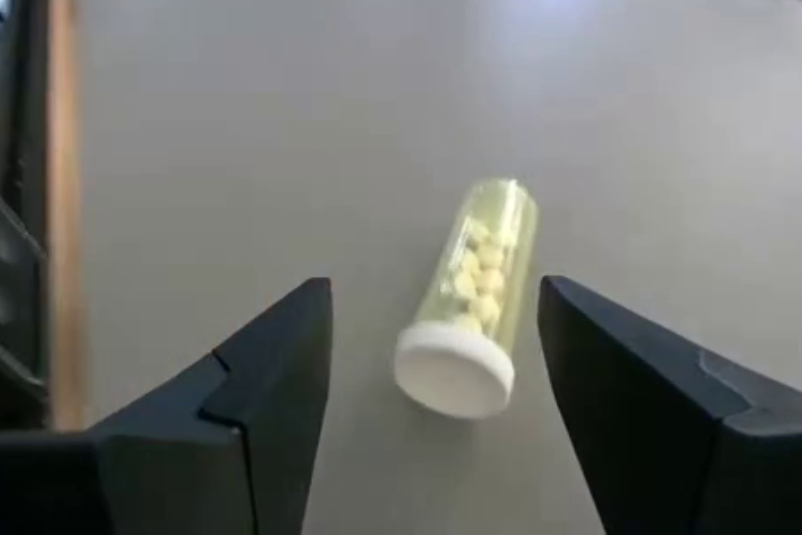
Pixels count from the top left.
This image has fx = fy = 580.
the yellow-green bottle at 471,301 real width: 2.4 cm
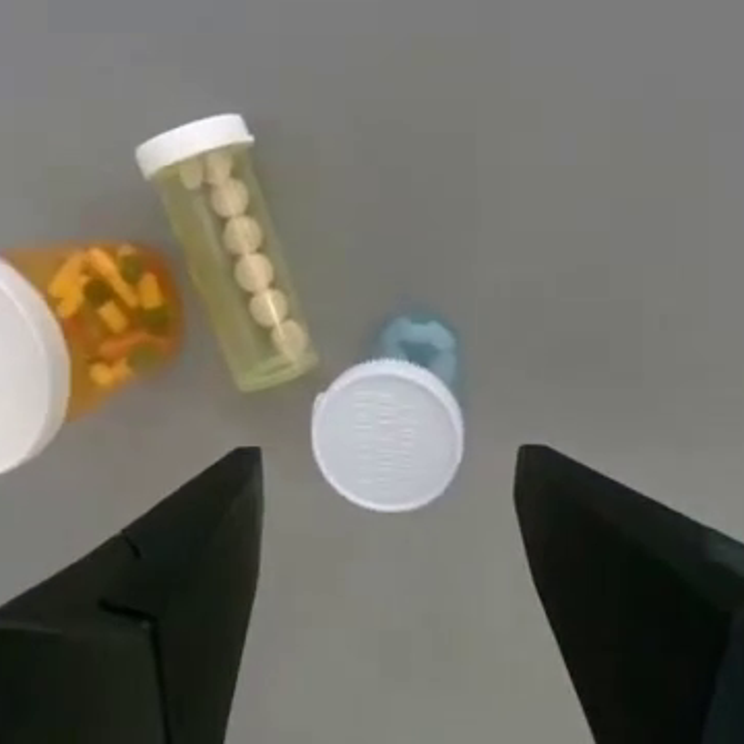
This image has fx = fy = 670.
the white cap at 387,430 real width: 2.6 cm
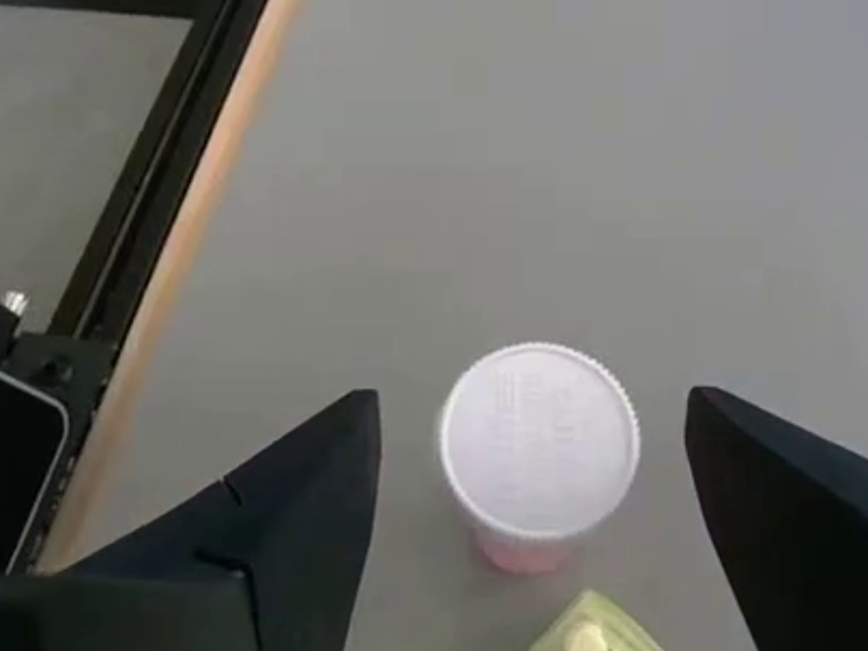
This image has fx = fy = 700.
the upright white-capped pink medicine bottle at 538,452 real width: 2.7 cm
